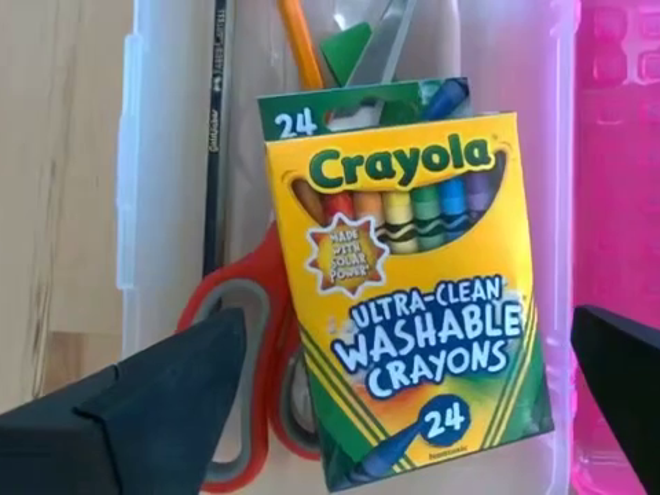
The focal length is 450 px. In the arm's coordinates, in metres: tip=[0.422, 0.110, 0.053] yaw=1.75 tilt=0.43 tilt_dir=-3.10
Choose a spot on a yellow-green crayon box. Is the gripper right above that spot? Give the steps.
Yellow-green crayon box: at (417, 314)
Spot straight below the gripper: (408, 321)
Gap right in the image: about 0.002 m
Gap up in the image: about 0.002 m
Image right, in the arm's axes = (cos(yaw), sin(yaw)) = (cos(1.75), sin(1.75)) = (-0.178, 0.984)
Image up, in the arm's axes = (-sin(yaw), cos(yaw)) = (-0.984, -0.178)
Move = gap right * image right + gap up * image up = 0.002 * (-0.178, 0.984) + 0.002 * (-0.984, -0.178) = (-0.002, 0.002) m
New position = tip + move = (0.422, 0.110) + (-0.002, 0.002) = (0.420, 0.112) m
Distance to move = sqrt((-0.002)^2 + 0.002^2) = 0.003 m
Lined up (within 0.02 m)? 0.003 < 0.02, so yes
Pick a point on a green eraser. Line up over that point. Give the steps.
Green eraser: at (344, 46)
Spot straight below the gripper: (408, 321)
Gap right in the image: about -0.017 m
Gap up in the image: about 0.095 m
Image right, in the arm's axes = (cos(yaw), sin(yaw)) = (cos(1.75), sin(1.75)) = (-0.178, 0.984)
Image up, in the arm's axes = (-sin(yaw), cos(yaw)) = (-0.984, -0.178)
Move = gap right * image right + gap up * image up = -0.017 * (-0.178, 0.984) + 0.095 * (-0.984, -0.178) = (-0.090, -0.034) m
New position = tip + move = (0.422, 0.110) + (-0.090, -0.034) = (0.332, 0.076) m
Distance to move = sqrt((-0.090)^2 + (-0.034)^2) = 0.096 m
Lined up before the move (within 0.02 m)? 0.096 >= 0.02, so no
